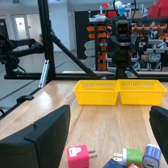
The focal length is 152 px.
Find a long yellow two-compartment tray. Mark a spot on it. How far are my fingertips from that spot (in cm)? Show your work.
Where the fingertips would meet: pixel (109, 110), depth: about 10.9 cm
Long yellow two-compartment tray: pixel (120, 91), depth: about 48.2 cm
Ahead = object depth - fingertip depth = 48.2 - 10.9 = 37.3 cm
Right of the fingertips: about 7.2 cm
Down from the fingertips: about 0.2 cm
Distance = sqrt(ahead^2 + right^2 + down^2) = sqrt(37.3^2 + 7.2^2 + 0.2^2) = 38.0 cm
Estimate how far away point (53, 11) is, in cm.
420.6
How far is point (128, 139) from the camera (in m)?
0.347
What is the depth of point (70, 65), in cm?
364.4
